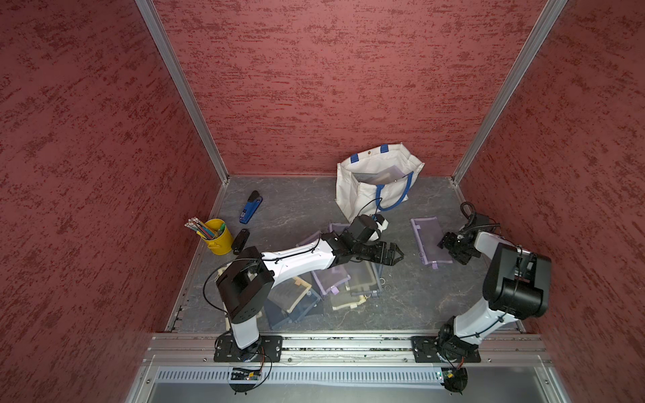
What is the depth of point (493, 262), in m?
0.524
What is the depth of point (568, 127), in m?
0.689
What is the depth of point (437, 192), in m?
1.178
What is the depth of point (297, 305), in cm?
80.8
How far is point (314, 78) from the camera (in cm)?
87.4
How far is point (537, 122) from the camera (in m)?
0.793
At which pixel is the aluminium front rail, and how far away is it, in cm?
(349, 351), 76.3 cm
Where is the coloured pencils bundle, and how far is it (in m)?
(199, 227), 0.853 m
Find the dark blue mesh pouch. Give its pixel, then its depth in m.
(277, 317), 0.803 m
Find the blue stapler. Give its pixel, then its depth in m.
(255, 199), 1.114 m
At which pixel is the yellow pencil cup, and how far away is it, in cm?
(222, 244), 90.3 cm
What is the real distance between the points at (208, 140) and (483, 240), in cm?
109.8
